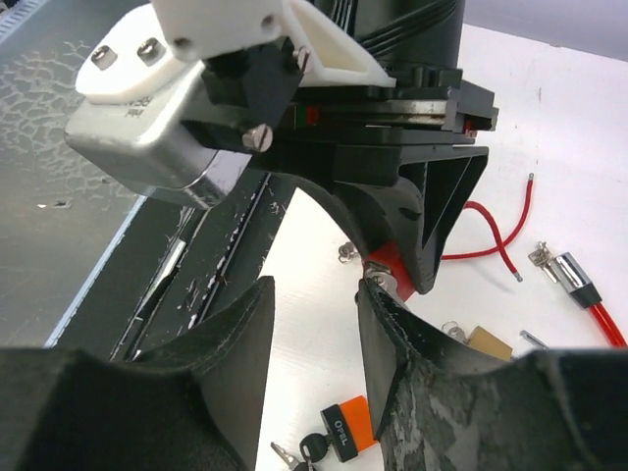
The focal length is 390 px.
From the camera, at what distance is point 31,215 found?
1.449 feet

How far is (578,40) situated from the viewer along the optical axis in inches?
25.79

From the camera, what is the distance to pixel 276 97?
3.17 inches

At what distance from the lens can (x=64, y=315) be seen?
39.2 centimetres

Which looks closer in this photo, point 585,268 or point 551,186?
point 585,268

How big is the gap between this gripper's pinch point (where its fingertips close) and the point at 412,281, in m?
0.07

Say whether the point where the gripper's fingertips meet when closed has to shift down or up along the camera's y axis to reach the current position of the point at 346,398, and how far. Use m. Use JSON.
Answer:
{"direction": "down", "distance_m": 0.134}

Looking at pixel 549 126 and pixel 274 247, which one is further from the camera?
pixel 549 126

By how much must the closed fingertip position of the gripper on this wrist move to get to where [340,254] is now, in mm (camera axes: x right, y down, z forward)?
(27, -2, 284)

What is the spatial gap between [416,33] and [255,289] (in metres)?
0.10

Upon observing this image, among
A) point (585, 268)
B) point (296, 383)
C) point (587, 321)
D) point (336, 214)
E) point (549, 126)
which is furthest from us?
point (549, 126)

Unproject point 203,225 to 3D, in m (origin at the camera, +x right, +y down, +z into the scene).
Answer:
(-0.132, -0.017, 0.446)

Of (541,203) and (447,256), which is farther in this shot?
(541,203)

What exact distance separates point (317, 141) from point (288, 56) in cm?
4.8

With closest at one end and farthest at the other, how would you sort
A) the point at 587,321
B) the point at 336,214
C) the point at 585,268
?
1. the point at 336,214
2. the point at 587,321
3. the point at 585,268

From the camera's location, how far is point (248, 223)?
1.499 feet

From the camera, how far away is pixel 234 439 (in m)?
0.08

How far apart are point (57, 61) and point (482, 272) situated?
0.66m

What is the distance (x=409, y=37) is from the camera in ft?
0.41

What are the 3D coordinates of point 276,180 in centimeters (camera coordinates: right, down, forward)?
(-5.2, -7.6, 48.6)

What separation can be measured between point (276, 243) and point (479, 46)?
1.547 ft

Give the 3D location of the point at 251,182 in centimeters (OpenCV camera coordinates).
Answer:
(-8.2, -7.2, 47.7)

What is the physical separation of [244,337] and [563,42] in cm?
81.1

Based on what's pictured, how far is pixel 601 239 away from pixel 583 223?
0.03 metres

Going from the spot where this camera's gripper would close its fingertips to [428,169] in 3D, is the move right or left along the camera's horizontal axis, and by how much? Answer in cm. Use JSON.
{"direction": "right", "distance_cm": 5.0}

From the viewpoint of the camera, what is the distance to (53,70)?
1.804 ft

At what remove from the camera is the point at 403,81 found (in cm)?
11.5
